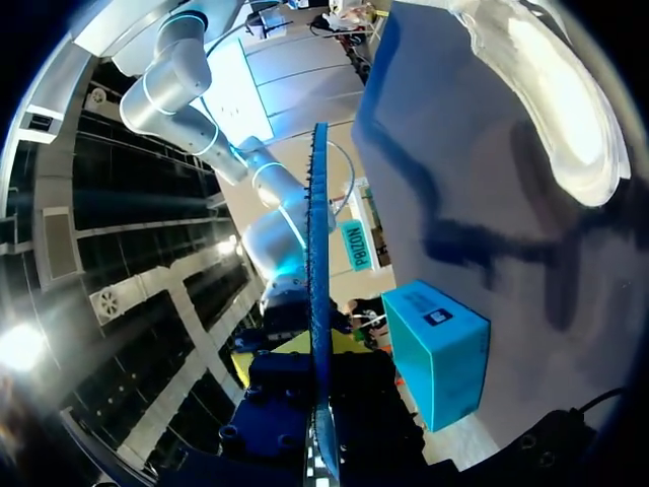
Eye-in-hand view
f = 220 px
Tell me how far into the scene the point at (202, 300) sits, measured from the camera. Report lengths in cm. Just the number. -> 510
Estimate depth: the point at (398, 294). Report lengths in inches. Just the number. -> 24
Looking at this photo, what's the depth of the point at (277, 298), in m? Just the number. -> 0.27
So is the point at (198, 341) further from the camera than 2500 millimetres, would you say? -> Yes.
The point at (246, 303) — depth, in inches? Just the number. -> 270
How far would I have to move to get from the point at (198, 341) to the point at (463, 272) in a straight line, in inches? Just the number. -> 234
